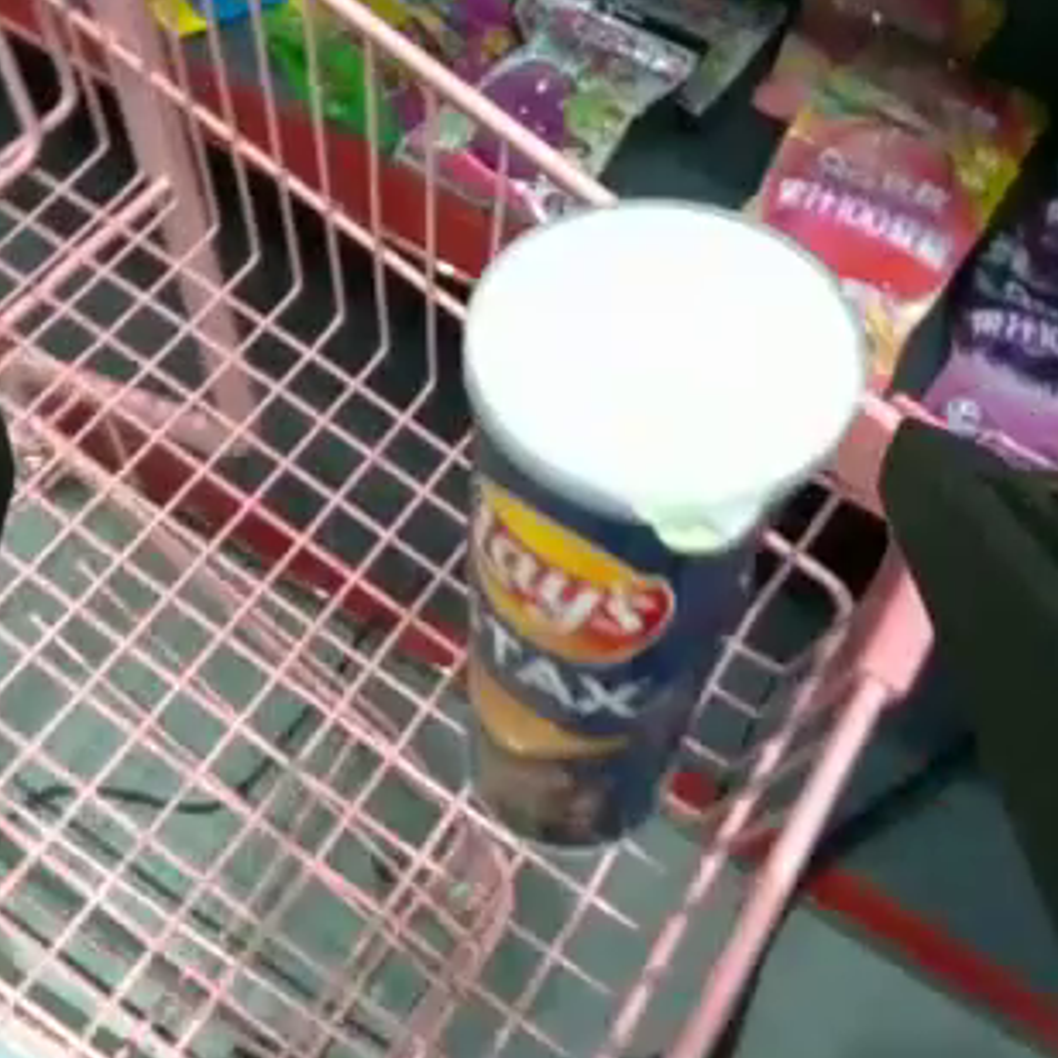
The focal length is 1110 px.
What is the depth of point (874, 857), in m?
0.860
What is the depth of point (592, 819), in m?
0.304
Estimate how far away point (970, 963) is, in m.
0.836
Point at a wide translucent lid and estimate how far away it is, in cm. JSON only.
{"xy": [664, 365], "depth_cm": 18.8}
